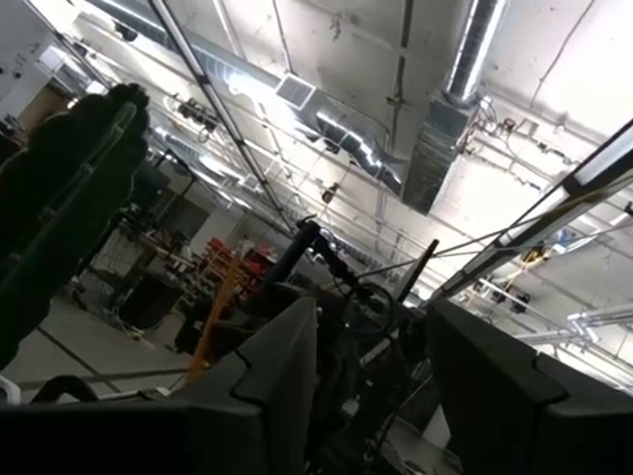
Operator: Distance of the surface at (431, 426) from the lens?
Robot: 13.3 ft
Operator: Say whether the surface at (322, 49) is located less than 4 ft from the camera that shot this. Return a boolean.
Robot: false
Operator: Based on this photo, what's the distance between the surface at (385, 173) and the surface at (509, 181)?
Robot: 3.2 ft
